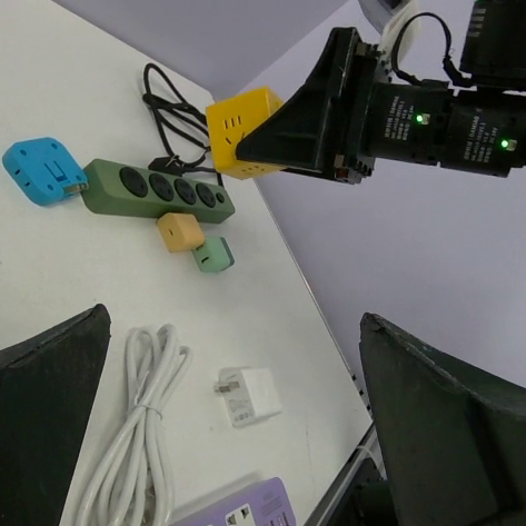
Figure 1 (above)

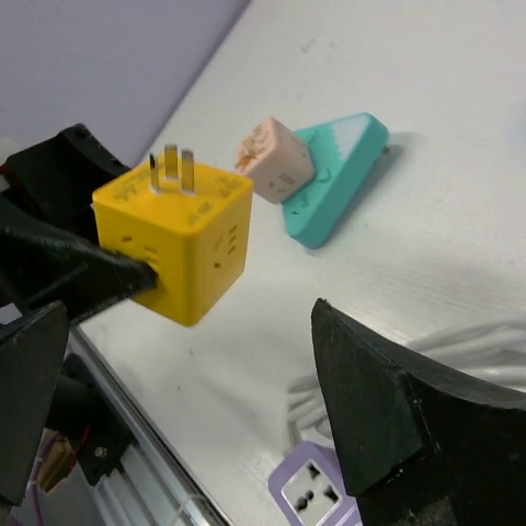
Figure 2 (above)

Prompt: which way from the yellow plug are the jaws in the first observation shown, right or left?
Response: Right

